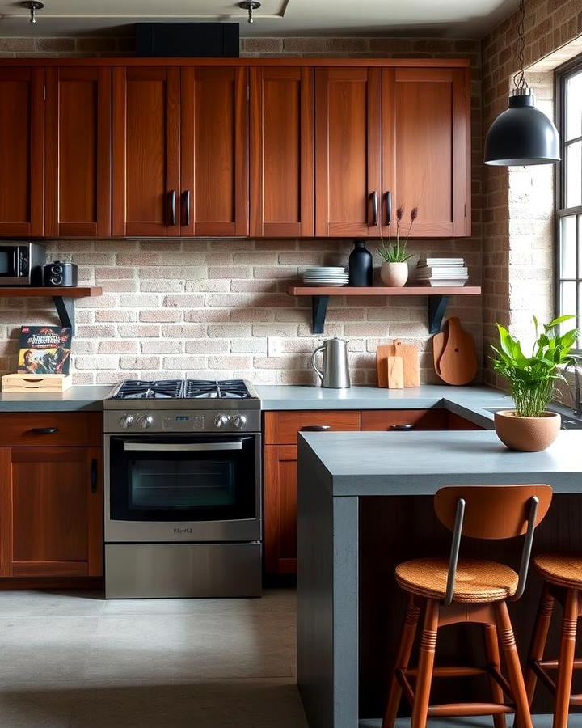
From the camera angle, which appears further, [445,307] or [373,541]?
[445,307]

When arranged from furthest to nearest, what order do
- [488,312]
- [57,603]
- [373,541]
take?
[488,312], [57,603], [373,541]

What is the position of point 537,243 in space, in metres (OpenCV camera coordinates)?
(1.19, -0.58, 4.73)

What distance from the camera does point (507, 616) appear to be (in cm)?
260

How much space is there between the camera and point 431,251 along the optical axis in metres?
5.18

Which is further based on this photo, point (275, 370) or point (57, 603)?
point (275, 370)

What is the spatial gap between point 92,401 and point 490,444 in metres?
2.06

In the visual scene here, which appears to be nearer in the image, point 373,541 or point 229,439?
point 373,541

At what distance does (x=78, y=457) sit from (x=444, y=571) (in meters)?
2.28

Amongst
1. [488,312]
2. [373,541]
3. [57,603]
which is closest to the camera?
[373,541]

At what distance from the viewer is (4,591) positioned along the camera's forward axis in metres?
4.54

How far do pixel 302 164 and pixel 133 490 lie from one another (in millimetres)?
1763

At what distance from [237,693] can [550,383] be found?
151cm

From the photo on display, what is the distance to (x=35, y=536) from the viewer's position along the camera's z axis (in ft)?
14.7

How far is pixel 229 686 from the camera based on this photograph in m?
3.43

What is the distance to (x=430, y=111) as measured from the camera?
481 cm

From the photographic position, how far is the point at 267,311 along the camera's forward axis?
5141mm

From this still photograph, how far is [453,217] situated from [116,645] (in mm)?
2574

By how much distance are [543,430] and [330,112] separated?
2.45m

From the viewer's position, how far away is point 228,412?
4.38 m

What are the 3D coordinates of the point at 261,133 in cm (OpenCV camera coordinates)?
(-14, -112, 474)

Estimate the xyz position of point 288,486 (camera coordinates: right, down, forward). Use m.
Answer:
(-0.01, 0.57, 4.54)

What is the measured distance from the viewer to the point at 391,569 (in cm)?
302
